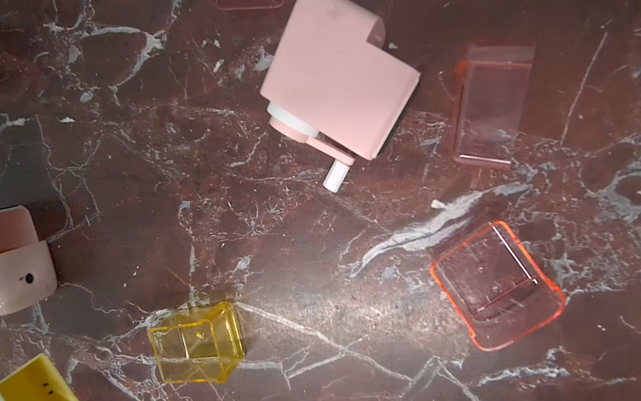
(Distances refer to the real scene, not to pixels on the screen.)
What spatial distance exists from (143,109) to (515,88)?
10.09 inches

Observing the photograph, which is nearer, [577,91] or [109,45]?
[577,91]

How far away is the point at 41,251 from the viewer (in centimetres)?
32.4

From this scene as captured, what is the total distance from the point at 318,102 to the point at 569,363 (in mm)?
229

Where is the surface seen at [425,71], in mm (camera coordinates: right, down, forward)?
(67, -76, 250)

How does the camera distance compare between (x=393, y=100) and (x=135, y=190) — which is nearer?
(x=393, y=100)

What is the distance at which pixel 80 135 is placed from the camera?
312 millimetres

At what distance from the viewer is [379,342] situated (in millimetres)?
282

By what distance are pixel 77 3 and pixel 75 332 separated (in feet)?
0.869

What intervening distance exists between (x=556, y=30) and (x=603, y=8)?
2.5 centimetres

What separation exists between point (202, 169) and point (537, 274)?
0.804 feet

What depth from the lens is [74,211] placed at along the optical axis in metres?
0.324

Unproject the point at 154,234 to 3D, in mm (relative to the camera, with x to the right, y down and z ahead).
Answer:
(-137, 27, 310)

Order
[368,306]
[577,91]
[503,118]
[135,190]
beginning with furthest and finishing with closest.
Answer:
1. [135,190]
2. [368,306]
3. [577,91]
4. [503,118]

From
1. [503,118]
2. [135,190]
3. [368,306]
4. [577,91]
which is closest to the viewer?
[503,118]

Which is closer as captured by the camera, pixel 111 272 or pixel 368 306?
pixel 368 306

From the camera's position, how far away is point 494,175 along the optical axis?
0.250 metres

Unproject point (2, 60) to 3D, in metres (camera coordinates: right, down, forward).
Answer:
(-0.270, -0.110, 0.318)

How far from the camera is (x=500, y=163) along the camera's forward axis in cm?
20.5

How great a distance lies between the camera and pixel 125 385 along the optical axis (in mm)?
339

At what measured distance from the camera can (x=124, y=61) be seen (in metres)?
0.294

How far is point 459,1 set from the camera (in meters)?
0.240
